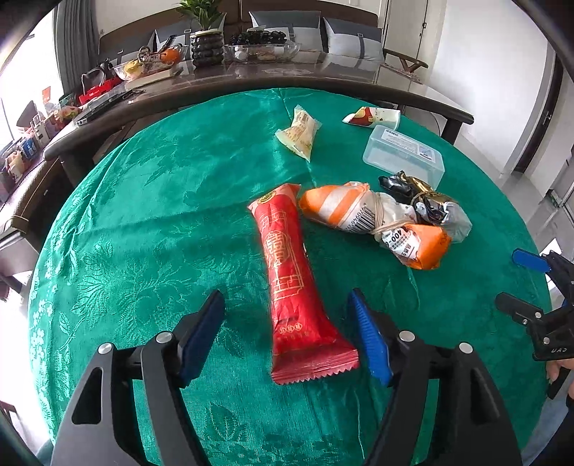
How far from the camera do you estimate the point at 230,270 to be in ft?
0.442

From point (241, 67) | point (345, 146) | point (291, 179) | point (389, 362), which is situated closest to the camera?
point (389, 362)

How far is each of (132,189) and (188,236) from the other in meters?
0.103

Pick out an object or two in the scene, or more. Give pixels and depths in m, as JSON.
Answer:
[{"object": "red wrapper", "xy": [294, 272], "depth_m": 0.102}, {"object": "green-clothed tabletop", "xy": [144, 215], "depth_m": 0.159}]

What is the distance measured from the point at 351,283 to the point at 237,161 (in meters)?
0.155

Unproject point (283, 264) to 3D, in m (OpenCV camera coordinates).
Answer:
(-0.002, 0.012, 0.105)

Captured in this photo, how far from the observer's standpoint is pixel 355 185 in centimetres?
14.1

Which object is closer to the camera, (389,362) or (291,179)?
(389,362)

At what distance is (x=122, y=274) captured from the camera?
12.7cm

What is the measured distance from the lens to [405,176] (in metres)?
0.171

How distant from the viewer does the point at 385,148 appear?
0.192 meters

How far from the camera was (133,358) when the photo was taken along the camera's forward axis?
0.062 meters

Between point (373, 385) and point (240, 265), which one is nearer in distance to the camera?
point (373, 385)

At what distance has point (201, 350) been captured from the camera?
0.078m

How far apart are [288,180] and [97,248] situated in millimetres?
181

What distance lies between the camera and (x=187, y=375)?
6.2 centimetres

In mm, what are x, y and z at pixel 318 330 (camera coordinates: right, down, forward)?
(14, 38, 87)

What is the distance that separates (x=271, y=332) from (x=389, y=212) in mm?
102
